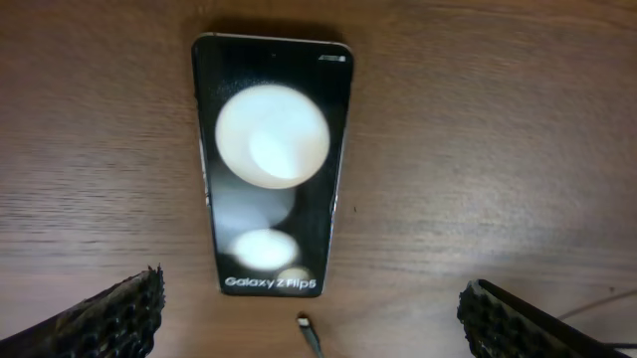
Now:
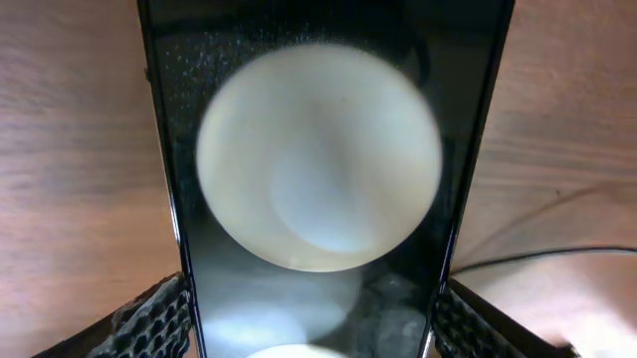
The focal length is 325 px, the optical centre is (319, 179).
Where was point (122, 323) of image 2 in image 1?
on the gripper
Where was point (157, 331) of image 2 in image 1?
on the gripper
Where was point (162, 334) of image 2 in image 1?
on the gripper
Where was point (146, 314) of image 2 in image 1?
on the gripper
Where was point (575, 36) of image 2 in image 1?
[585, 173]
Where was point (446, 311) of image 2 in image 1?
on the gripper
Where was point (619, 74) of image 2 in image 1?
out of view
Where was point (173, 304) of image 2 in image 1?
on the gripper
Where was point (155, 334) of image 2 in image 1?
on the gripper
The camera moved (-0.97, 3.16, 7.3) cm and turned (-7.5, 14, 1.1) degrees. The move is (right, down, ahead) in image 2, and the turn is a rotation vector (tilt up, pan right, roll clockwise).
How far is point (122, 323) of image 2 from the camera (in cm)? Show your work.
Same point in image 1: it moves with the camera, so can't triangulate
Depth by eye ~ 6.4 cm
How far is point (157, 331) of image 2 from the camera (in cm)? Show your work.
Same point in image 1: it moves with the camera, so can't triangulate
Depth by eye ~ 7.5 cm
